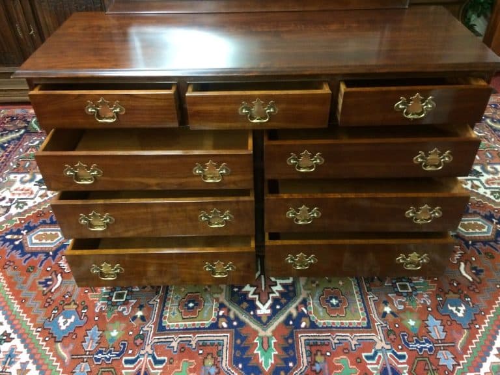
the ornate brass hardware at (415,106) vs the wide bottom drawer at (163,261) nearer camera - the ornate brass hardware
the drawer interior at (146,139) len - 0.73 metres
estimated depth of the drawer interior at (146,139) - 2.15 metres
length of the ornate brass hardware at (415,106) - 0.13 metres
